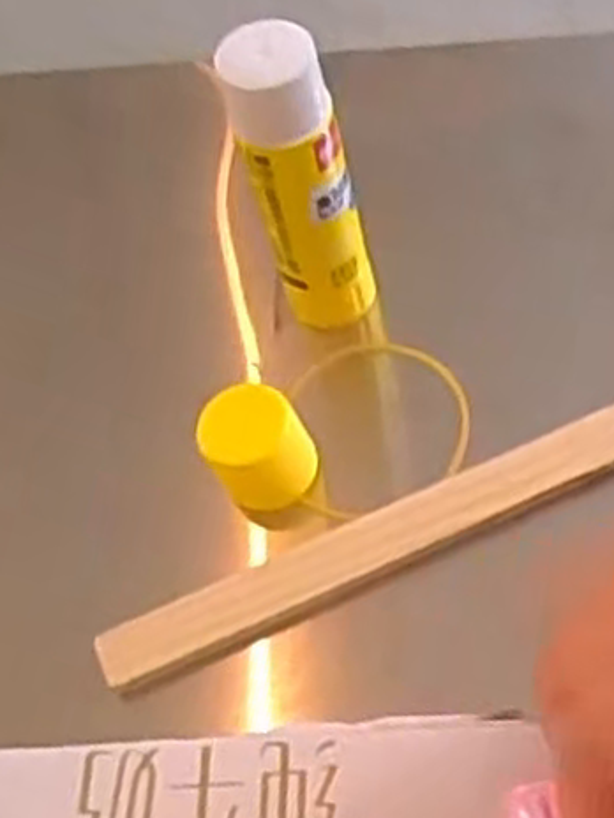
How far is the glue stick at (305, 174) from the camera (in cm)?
37.9
